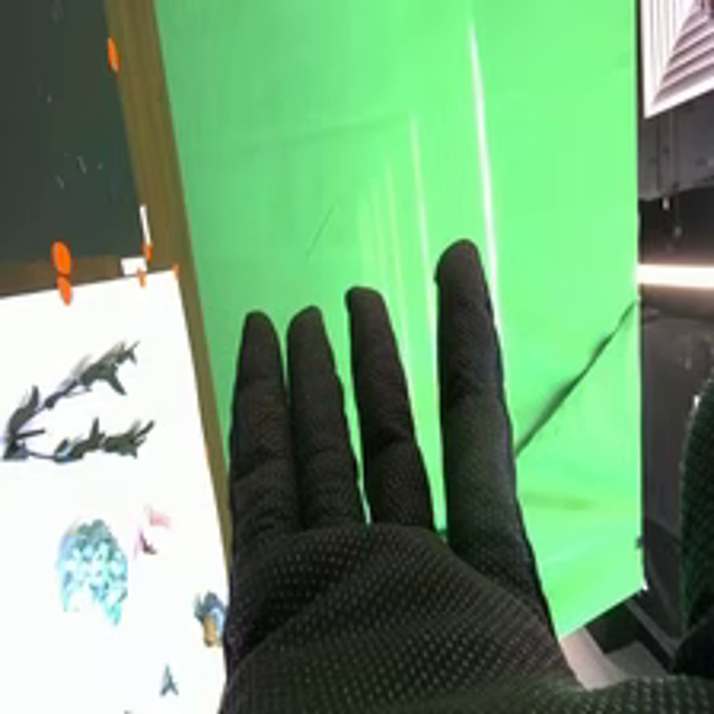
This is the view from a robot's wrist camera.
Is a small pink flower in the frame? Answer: yes
